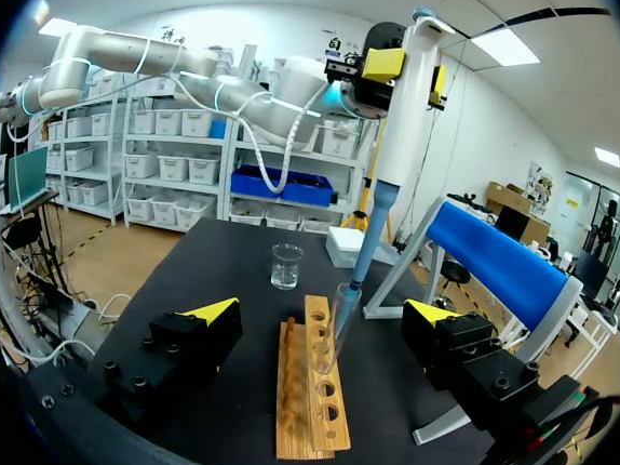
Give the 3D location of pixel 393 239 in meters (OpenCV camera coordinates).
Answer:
(1.037, 0.092, 2.704)

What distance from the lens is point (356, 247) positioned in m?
0.597

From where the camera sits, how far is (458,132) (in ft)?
7.284

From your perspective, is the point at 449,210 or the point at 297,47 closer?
the point at 449,210

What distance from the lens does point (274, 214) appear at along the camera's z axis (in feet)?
7.245

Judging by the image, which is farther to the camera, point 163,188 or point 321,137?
point 163,188

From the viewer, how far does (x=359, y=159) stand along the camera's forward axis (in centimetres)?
212.3

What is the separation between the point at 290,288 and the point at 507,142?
3768 millimetres

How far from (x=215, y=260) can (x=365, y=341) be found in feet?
1.295

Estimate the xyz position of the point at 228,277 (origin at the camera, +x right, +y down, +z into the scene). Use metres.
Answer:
(-0.185, 0.102, 0.487)

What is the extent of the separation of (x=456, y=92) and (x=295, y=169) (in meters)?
2.262

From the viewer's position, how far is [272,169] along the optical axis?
2.301 meters

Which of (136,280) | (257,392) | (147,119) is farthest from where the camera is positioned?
(147,119)

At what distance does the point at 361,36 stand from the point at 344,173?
1.621 m

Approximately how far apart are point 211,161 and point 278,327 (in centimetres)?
176.8

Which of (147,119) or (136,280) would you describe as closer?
(136,280)

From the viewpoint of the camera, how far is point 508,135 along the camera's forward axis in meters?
2.213

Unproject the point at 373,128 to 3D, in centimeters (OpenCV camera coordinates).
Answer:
(59.7, -99.6, 196.1)

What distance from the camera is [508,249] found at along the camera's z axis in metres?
0.198

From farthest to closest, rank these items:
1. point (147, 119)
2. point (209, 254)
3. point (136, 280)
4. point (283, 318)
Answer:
point (147, 119), point (136, 280), point (209, 254), point (283, 318)

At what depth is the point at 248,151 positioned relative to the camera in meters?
2.218

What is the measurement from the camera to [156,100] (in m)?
1.793

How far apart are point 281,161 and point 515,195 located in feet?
10.758
